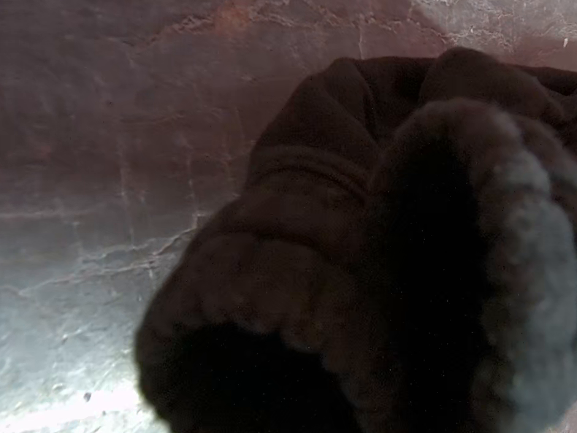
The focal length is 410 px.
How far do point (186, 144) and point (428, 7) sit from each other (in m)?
0.145

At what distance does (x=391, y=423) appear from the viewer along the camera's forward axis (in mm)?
66

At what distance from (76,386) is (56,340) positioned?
1.7 cm

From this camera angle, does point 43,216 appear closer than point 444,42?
Yes

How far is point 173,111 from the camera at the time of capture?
16.7 cm

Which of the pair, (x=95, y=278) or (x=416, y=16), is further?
(x=416, y=16)

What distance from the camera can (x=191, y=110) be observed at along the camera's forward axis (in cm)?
16.9

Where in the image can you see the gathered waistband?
(393,255)

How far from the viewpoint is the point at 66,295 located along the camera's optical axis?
0.162 metres

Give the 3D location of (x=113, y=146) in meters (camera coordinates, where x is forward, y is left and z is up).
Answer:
(0.160, 0.055, 0.022)

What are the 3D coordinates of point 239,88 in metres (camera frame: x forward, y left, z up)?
(0.176, 0.017, 0.048)

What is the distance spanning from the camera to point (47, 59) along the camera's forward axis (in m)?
0.149

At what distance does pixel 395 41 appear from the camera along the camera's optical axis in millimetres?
207

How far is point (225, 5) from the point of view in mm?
168

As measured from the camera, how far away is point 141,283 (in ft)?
0.564

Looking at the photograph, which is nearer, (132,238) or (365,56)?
(132,238)

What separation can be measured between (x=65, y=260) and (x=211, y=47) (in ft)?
0.278
